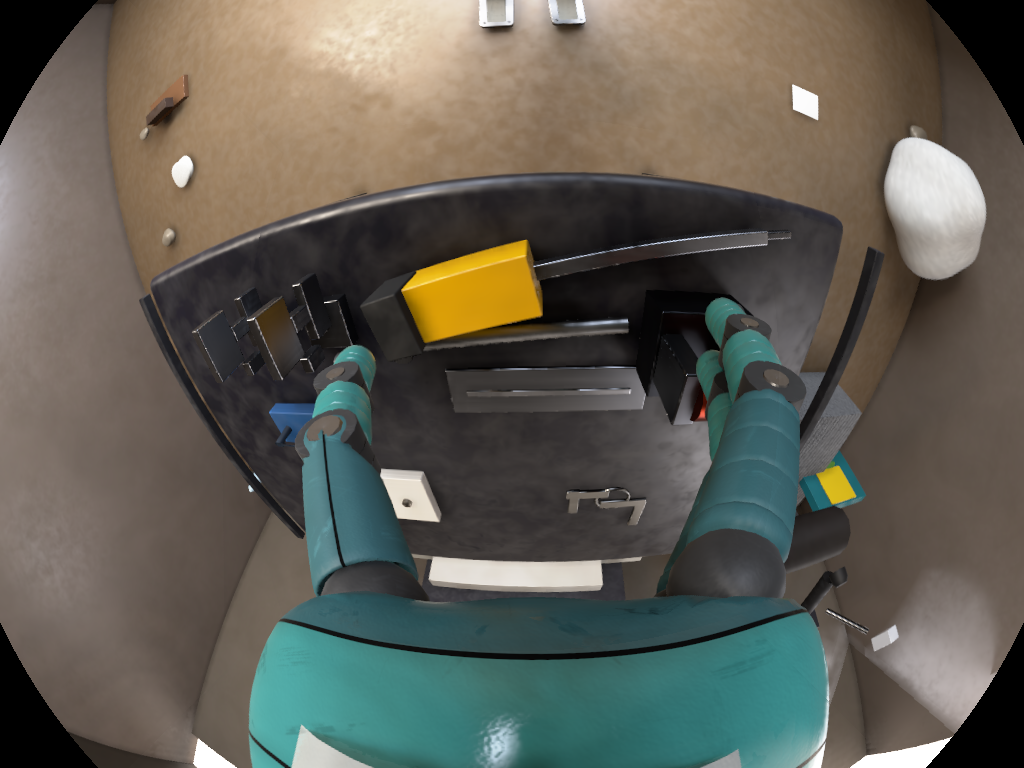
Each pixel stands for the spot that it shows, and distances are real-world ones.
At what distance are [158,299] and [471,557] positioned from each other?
2.510 ft

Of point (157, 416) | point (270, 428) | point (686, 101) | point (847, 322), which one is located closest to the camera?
point (847, 322)

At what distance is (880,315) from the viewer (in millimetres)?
970

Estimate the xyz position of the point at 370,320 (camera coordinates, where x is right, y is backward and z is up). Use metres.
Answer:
(-0.115, -0.257, 0.052)

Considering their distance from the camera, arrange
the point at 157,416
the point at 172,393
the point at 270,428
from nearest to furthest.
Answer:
1. the point at 270,428
2. the point at 157,416
3. the point at 172,393

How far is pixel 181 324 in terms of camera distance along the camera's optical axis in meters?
0.34

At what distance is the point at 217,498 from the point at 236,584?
711 mm

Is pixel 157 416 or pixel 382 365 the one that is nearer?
pixel 382 365

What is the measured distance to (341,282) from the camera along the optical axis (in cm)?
30.4

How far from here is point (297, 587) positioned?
5.782 feet

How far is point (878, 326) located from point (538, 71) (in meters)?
1.95

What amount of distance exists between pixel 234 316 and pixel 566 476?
50.3 centimetres

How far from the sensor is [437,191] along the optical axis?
0.25 m

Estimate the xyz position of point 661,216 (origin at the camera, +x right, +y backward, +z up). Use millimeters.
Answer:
(129, -250, 144)

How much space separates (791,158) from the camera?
27.85 inches

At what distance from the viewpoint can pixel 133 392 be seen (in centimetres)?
107.9

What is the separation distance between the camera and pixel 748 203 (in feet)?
0.75

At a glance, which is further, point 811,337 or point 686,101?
point 686,101

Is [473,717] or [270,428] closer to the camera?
[473,717]

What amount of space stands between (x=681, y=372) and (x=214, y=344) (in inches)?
15.96

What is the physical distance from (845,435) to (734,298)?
62.67 inches

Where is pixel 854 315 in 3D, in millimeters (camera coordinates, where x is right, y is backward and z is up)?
(420, -260, 84)

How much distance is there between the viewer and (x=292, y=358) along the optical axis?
0.25 meters
